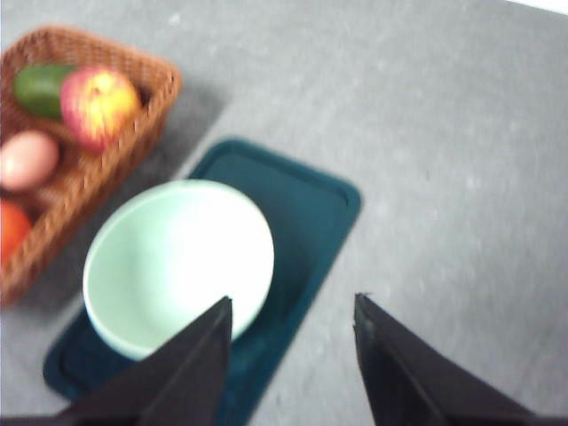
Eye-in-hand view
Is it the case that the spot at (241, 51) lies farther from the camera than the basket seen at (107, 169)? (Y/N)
Y.
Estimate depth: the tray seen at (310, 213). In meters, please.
It's 0.366 meters away.
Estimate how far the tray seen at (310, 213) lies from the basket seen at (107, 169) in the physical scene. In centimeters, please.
About 17.5 centimeters.
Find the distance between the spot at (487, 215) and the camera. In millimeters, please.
The camera is 360 millimeters from the spot at (487, 215).
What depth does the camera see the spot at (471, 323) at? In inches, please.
About 12.4 inches.
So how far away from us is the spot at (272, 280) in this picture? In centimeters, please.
Around 33.8 centimeters.
